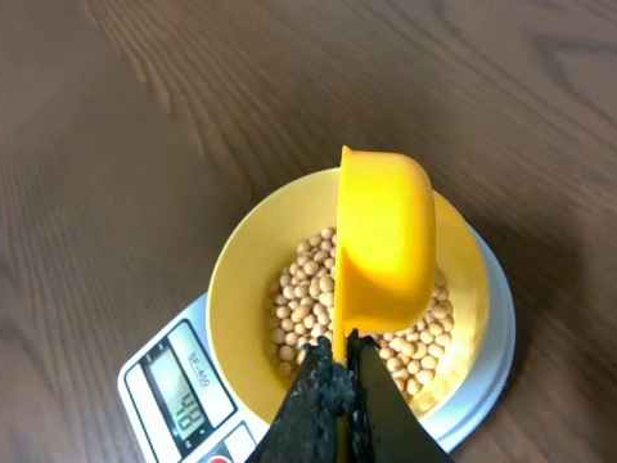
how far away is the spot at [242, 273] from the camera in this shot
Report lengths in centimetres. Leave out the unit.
20.4
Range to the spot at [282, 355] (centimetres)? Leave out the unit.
20.3
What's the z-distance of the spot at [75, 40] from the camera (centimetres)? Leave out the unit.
50.4
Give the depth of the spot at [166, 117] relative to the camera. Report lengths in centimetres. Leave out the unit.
38.9
